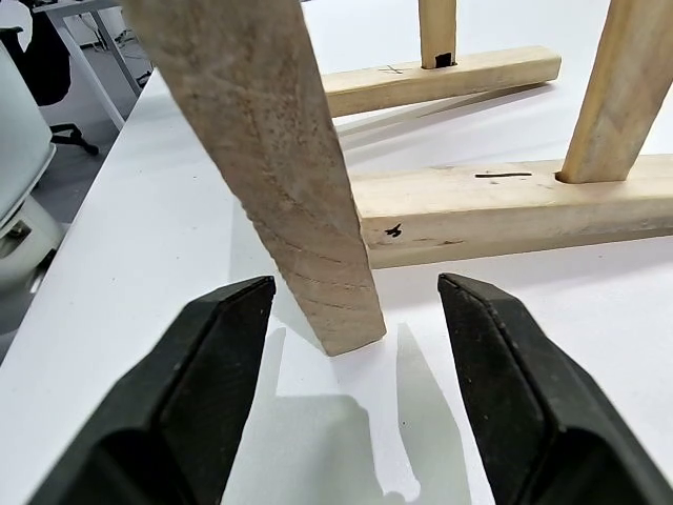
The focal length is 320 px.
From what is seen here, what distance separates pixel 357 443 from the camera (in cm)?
10.6

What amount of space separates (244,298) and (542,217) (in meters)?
0.123

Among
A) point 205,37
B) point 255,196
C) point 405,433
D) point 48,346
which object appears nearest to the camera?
point 205,37

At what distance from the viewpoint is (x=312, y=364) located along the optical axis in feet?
0.411

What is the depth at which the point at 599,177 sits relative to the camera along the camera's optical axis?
0.450ft

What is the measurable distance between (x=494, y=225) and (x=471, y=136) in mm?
116

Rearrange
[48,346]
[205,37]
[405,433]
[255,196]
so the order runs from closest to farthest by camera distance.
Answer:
[205,37], [255,196], [405,433], [48,346]

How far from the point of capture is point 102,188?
0.776 ft

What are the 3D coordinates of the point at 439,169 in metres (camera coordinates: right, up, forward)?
(0.041, 0.044, 0.145)

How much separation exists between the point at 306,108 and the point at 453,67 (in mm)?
219

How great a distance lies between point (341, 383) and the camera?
11.9cm

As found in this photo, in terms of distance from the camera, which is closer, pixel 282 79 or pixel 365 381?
pixel 282 79

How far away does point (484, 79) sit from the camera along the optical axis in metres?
0.238

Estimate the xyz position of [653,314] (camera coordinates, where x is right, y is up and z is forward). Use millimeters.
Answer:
(116, -18, 120)

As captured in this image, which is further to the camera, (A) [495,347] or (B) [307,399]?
(B) [307,399]

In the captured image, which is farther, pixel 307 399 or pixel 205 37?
pixel 307 399

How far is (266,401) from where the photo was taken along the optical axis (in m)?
0.118

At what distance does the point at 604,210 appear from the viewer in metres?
0.136

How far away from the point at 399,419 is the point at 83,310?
16.1cm

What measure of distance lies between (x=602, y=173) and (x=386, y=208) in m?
0.094

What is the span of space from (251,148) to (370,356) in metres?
0.088

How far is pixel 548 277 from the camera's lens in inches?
5.38

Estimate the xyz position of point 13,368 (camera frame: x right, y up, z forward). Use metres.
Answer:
(-0.152, -0.046, 0.142)
